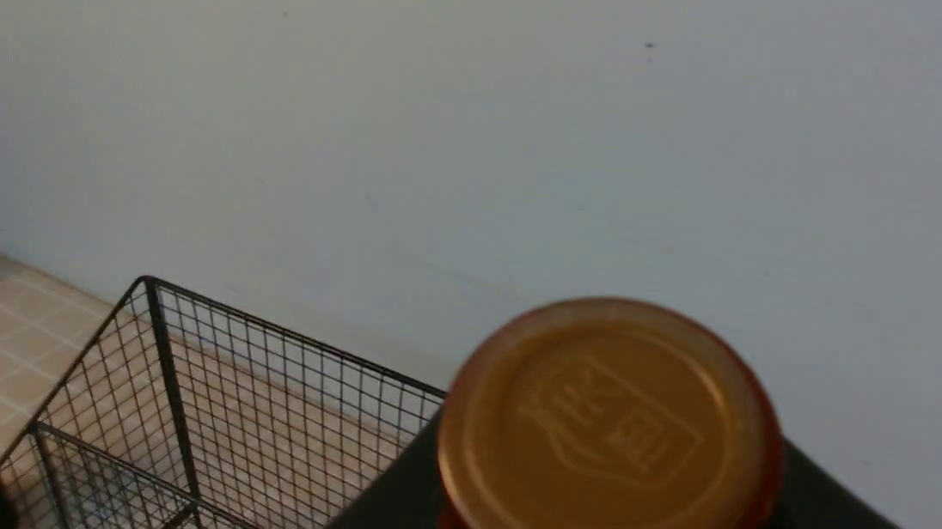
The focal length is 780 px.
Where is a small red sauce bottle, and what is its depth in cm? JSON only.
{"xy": [608, 427], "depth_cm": 7.5}
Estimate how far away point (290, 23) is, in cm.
56.3
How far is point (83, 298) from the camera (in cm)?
87.4
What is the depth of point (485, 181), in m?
0.549
